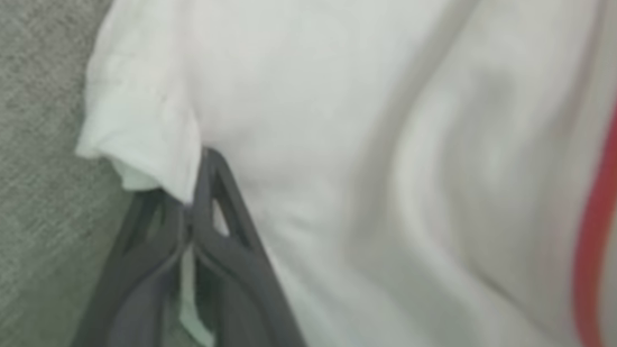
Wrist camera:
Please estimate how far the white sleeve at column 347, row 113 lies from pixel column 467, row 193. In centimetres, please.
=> 2.5 cm
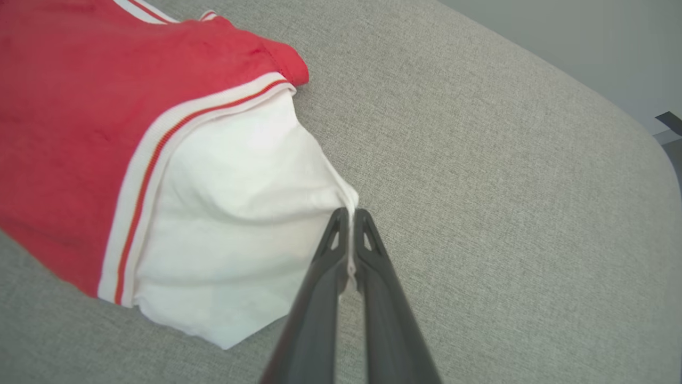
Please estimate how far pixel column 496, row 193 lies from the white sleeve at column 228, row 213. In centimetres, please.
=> 18.4 cm
